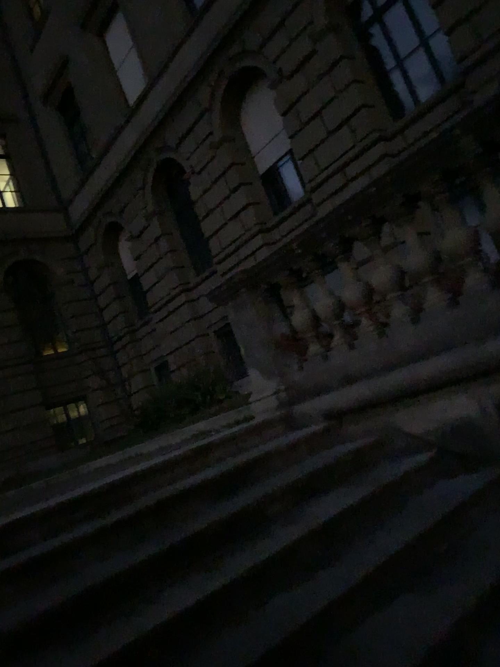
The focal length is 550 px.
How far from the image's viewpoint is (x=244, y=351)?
4.25 metres

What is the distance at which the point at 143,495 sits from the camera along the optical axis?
9.22 feet

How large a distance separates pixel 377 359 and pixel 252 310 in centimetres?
113

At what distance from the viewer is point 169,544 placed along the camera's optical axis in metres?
2.33

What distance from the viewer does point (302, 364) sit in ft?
13.0

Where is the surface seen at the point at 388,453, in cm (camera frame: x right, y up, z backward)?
(78, -71, -309)

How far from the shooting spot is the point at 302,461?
3084 mm

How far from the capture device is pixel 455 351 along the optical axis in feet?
9.48

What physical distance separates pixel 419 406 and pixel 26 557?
2.11 meters

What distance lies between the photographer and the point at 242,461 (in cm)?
311

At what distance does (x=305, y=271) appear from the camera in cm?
385

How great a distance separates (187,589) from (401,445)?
160cm

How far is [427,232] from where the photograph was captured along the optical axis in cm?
312

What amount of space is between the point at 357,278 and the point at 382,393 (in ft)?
2.57

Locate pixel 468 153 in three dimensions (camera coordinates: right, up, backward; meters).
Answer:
(1.11, 0.87, -2.79)

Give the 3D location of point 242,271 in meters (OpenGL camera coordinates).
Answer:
(-0.05, 0.41, -4.10)
